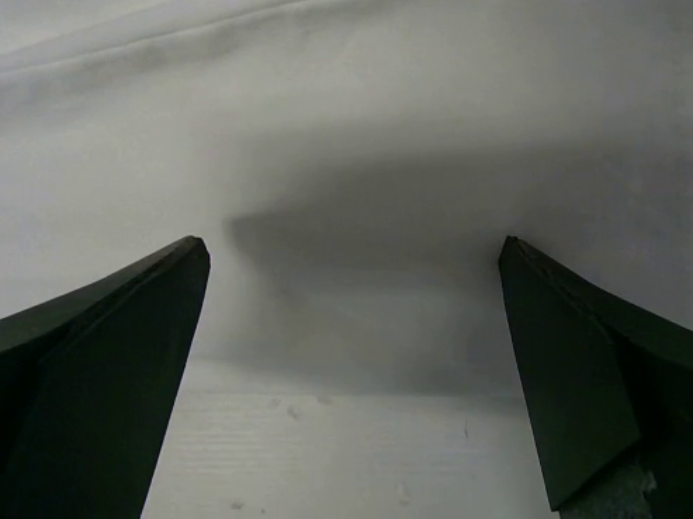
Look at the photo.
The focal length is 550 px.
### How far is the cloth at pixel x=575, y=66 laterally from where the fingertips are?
0.05 m to the right.

